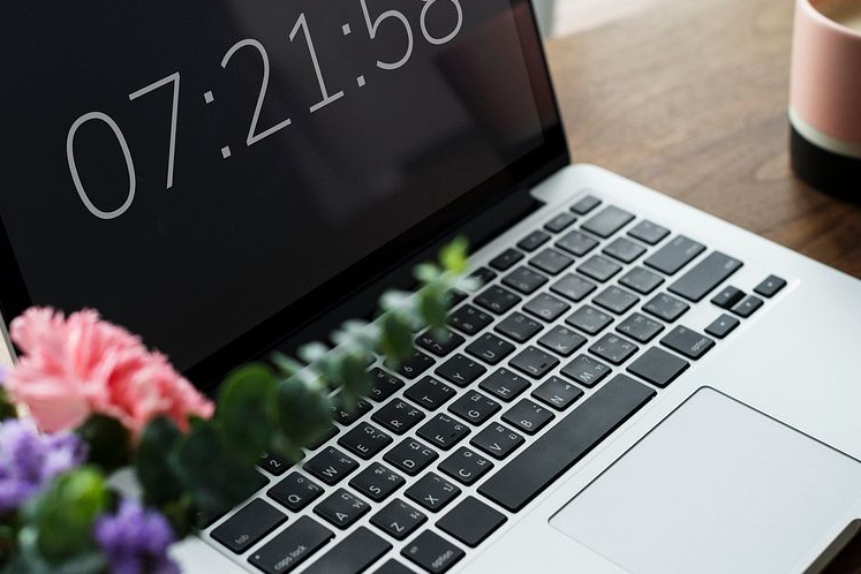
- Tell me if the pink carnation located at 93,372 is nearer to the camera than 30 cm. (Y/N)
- N
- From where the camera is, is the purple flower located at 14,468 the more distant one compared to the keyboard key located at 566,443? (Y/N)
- N
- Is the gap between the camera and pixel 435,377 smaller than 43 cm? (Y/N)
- N
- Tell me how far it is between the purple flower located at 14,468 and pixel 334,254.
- about 45.0 cm
